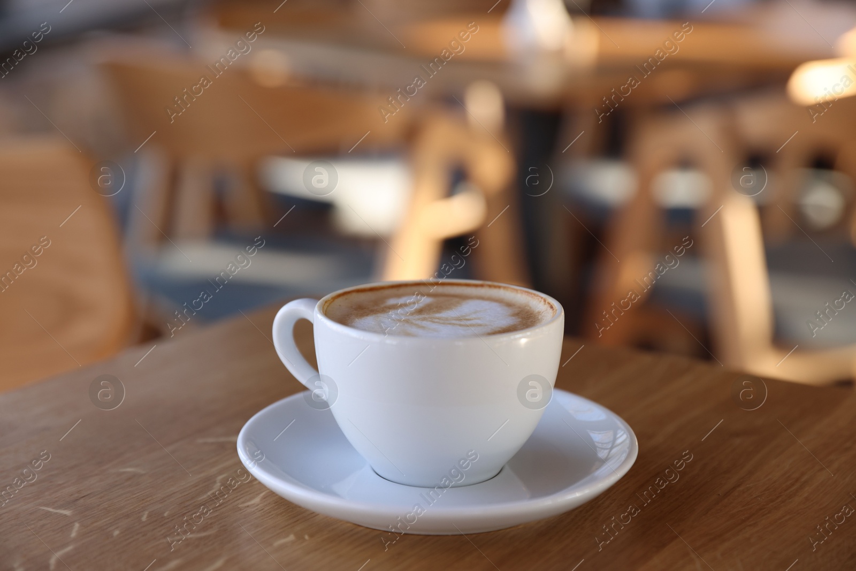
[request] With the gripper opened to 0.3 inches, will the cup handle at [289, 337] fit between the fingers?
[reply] nope
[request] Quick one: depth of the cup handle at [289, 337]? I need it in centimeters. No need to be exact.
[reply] 53
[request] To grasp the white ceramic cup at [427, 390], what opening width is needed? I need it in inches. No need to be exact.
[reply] 4
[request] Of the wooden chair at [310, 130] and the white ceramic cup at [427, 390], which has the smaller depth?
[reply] white ceramic cup
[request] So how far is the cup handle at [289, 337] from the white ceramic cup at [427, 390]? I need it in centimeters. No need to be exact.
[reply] 9
